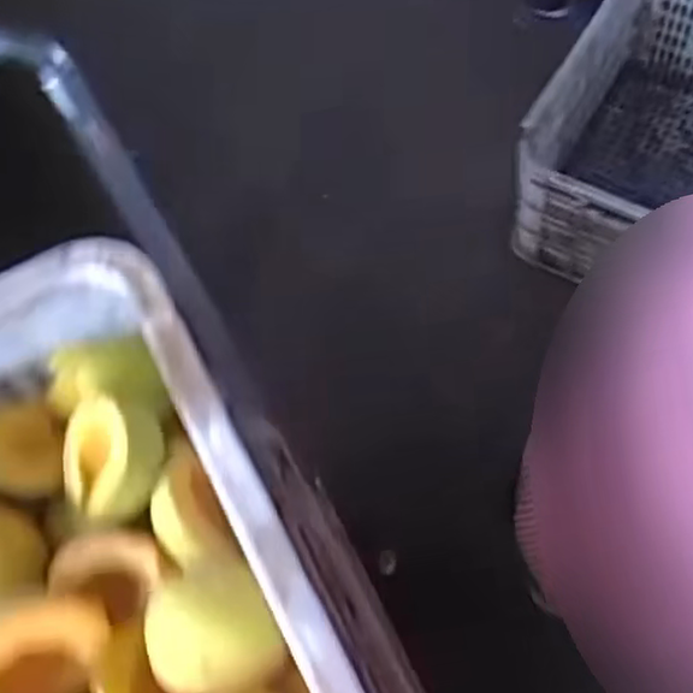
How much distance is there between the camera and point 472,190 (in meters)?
1.877

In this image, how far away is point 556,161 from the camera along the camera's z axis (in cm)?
138.3

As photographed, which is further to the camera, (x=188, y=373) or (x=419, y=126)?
(x=419, y=126)

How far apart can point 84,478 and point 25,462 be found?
4.0 centimetres

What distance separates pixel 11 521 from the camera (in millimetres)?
411

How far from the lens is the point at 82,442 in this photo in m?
0.423

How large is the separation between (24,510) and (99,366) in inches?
3.21

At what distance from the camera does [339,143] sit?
175.6 centimetres

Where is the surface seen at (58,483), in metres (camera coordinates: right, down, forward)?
(-0.151, 0.072, 0.436)

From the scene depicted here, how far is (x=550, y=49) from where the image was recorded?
1685 millimetres

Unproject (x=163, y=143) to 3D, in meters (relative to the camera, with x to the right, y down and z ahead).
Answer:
(-0.361, -0.400, 1.662)

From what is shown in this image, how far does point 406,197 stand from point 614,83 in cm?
53.5

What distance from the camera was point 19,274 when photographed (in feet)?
1.376

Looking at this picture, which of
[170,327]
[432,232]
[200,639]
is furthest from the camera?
[432,232]

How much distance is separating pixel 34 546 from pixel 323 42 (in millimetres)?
1474

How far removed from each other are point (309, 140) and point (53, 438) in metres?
1.384

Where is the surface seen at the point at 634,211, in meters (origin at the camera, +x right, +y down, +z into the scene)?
(0.434, -0.204, 1.200)

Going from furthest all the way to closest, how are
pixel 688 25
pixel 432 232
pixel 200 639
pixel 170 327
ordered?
pixel 432 232 > pixel 688 25 > pixel 170 327 > pixel 200 639

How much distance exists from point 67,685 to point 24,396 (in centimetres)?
15.9

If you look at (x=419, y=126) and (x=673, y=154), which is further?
(x=419, y=126)

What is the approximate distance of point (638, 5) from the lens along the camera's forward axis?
1.401 m

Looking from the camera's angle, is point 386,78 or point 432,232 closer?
point 386,78

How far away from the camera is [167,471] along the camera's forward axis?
409 millimetres
